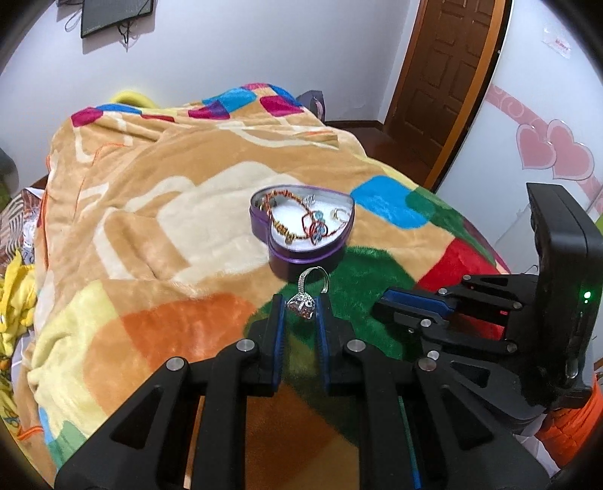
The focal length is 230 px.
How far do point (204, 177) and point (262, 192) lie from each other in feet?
0.30

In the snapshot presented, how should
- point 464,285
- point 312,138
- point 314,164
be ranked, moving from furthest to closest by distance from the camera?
point 312,138, point 314,164, point 464,285

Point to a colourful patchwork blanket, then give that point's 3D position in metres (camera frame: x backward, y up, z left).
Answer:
[151,226], at (-0.202, 0.017, 0.155)

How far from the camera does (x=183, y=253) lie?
193 mm

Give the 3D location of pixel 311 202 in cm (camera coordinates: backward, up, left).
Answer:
(-23.4, 4.1, -0.9)

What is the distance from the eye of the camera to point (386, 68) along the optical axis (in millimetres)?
1495

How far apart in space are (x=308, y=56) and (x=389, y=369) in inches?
66.57

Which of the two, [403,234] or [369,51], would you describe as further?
[369,51]

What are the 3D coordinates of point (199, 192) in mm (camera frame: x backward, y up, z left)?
(-248, 59, 119)

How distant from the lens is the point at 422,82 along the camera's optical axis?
136.5 centimetres

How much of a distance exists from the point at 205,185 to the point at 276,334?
0.23m

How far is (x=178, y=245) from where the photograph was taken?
0.20 meters

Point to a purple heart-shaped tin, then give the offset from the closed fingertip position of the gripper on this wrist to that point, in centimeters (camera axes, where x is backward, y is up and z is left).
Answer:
[302, 256], offset (-3.9, 2.5, 0.0)

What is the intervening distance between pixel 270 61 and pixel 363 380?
5.124 feet

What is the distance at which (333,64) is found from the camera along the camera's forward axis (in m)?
1.30

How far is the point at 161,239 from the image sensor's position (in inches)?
7.74

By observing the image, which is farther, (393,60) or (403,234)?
(393,60)

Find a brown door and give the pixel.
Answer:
(445, 75)

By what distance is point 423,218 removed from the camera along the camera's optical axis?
0.868 ft

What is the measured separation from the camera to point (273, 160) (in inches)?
11.97
